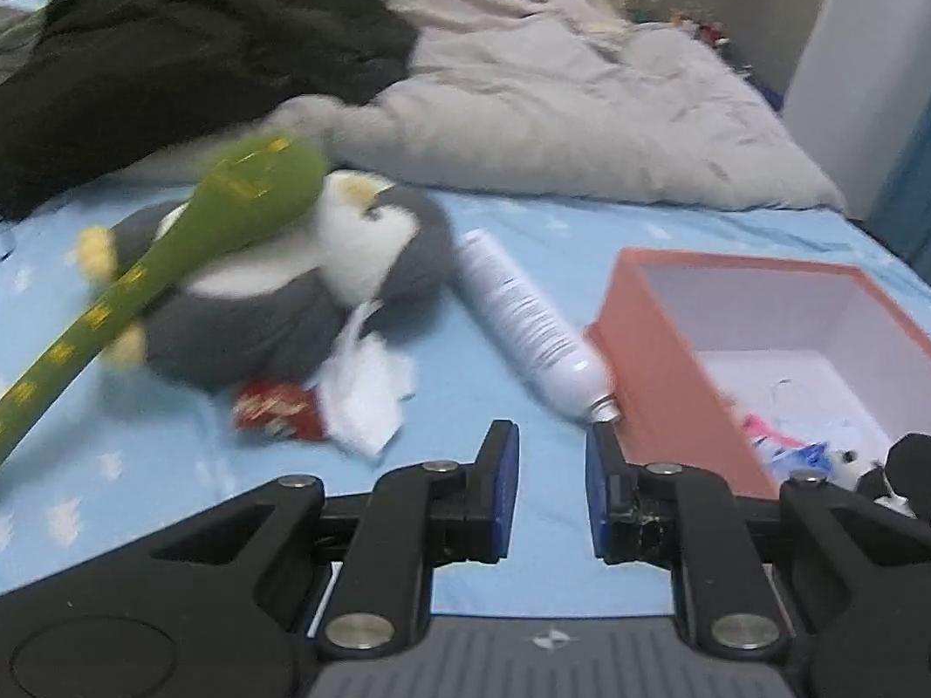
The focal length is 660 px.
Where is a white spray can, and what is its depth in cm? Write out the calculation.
Location: (530, 323)
Edge pixels: (502, 354), (557, 307)
Span in the image = √((557 - 502)² + (354 - 307)²) = 72 px
True span ≈ 6.3 cm
Distance = focal length · true span / span in the image = 660 · 6.3 / 72 = 57.8 cm
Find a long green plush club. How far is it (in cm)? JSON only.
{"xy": [112, 323], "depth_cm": 36.0}
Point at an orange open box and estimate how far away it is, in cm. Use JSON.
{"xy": [661, 366], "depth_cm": 48.4}
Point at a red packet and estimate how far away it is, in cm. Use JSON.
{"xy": [277, 410], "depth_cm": 42.2}
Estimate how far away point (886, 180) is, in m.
2.38
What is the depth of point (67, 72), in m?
0.50
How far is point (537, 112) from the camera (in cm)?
80.1
